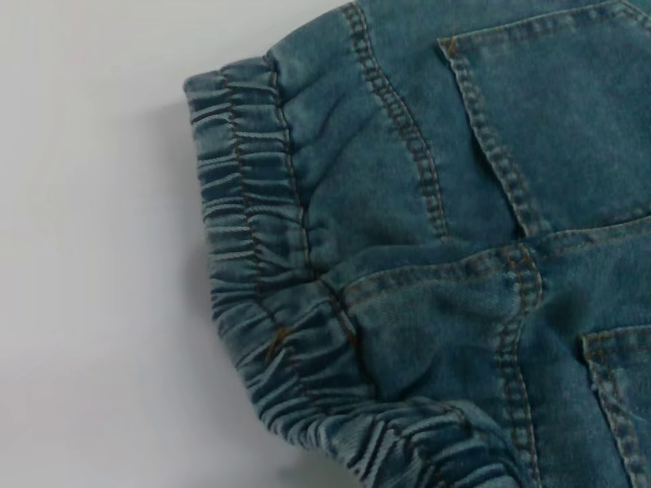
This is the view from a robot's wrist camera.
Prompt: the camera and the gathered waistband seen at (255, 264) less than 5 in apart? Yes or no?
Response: no

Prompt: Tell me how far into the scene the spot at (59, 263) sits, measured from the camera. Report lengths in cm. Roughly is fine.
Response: about 27 cm

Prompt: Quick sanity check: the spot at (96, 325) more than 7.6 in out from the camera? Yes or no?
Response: yes

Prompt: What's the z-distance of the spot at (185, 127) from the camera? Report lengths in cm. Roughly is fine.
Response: about 30 cm

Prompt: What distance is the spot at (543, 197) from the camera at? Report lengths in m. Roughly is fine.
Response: about 0.29 m

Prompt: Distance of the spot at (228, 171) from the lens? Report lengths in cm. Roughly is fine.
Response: about 28 cm

